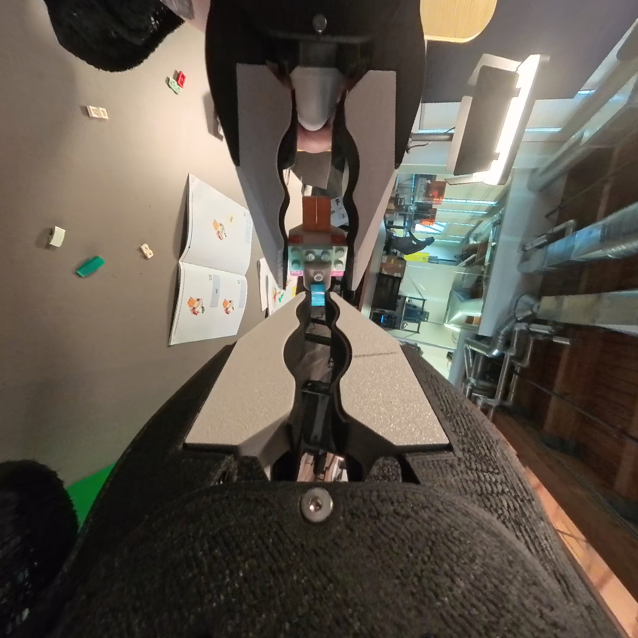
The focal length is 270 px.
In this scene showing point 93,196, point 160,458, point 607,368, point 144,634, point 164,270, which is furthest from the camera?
point 607,368

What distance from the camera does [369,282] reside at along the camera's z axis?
263.2cm

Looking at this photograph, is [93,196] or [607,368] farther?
[607,368]

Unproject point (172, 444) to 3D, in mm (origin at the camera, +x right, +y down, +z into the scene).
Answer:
(-35, 30, 65)

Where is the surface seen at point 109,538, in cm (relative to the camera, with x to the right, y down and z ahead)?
(-3.9, 4.0, 4.9)

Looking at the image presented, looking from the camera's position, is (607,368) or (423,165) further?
(423,165)

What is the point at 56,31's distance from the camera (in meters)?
0.175

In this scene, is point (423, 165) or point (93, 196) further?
point (423, 165)

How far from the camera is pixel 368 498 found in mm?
51

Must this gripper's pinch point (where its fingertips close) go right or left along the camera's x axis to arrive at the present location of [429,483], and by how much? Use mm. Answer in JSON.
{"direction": "right", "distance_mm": 24}

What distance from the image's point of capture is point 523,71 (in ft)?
1.592

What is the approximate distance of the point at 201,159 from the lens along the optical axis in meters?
0.394

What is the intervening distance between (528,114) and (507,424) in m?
4.858

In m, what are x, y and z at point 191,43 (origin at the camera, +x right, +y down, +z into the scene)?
(-0.163, -0.354, 0.343)

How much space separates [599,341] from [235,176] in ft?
15.188

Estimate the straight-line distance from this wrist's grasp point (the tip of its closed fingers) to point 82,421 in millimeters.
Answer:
333

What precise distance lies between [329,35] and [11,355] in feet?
1.107

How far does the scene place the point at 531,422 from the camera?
4.273 metres

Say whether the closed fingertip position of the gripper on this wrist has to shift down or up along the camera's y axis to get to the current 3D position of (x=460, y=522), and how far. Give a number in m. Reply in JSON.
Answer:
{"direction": "down", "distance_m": 0.050}

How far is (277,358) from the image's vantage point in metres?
0.091

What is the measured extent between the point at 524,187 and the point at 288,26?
6.013m

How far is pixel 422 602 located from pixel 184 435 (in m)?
0.057

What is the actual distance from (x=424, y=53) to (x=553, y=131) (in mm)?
6016

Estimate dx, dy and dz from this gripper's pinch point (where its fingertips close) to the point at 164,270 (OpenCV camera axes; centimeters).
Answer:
(-21.2, -5.3, 21.5)

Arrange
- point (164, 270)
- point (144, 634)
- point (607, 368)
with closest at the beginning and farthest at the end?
point (144, 634) → point (164, 270) → point (607, 368)

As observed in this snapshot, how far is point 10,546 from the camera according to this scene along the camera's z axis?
0.145 meters

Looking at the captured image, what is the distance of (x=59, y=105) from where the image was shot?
23.5 centimetres
